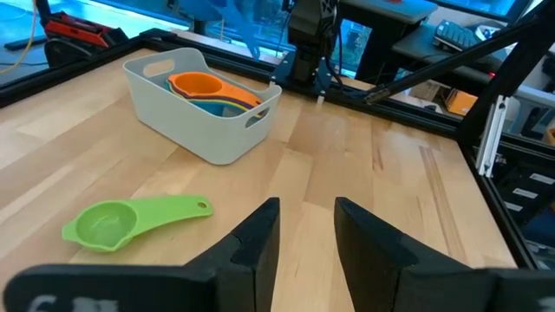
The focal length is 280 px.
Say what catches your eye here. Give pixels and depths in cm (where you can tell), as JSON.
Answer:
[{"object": "basket", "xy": [204, 103]}, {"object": "green cup", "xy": [130, 220], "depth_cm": 27.2}]

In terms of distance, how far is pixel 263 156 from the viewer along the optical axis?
1.360 ft

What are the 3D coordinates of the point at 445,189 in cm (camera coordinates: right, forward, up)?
(26.3, 44.4, -4.9)

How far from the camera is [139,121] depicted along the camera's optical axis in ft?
1.368

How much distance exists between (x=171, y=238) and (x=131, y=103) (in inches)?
10.70

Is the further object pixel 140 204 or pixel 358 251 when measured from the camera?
pixel 140 204

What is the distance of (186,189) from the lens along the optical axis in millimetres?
337

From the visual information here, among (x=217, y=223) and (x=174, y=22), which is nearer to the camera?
(x=217, y=223)

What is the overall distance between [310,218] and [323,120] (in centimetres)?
24.7

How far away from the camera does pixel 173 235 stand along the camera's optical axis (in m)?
0.287

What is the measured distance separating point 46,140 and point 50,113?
0.065 metres

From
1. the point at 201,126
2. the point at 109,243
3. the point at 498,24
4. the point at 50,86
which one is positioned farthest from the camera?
the point at 498,24

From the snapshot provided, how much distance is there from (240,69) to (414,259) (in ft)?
1.949

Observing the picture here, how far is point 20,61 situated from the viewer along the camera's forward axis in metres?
1.965

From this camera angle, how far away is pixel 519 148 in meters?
0.566

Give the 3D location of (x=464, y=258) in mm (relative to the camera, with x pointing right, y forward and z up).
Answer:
(226, 341, -123)

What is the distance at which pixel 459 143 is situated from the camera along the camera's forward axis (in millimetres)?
578

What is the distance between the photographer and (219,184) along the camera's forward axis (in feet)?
1.162
